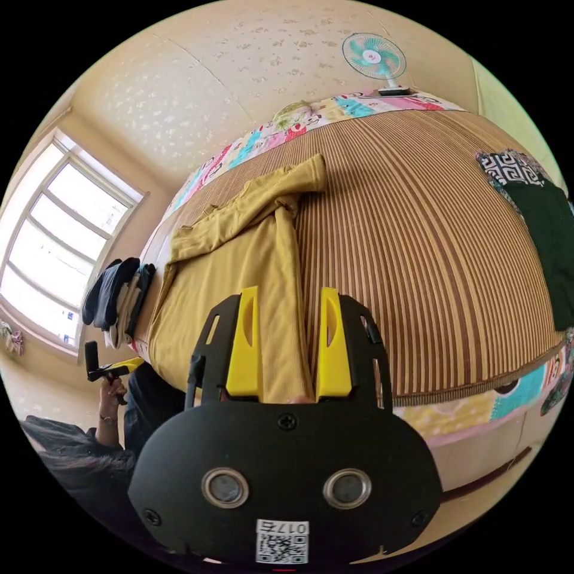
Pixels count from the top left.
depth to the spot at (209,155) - 110.4 cm
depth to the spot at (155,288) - 49.4 cm
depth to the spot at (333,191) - 25.7 cm
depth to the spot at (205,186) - 72.2 cm
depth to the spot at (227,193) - 50.0 cm
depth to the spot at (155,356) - 31.0 cm
